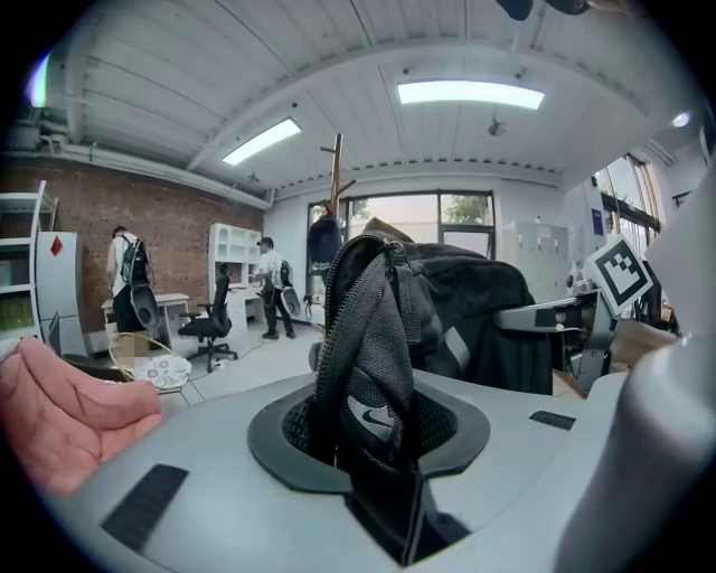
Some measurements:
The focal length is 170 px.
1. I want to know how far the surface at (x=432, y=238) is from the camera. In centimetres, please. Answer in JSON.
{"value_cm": 266.2}
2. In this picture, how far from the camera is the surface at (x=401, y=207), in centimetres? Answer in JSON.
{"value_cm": 279.4}
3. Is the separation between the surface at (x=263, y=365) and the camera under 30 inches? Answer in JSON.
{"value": false}
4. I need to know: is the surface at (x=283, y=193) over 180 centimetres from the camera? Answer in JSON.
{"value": true}
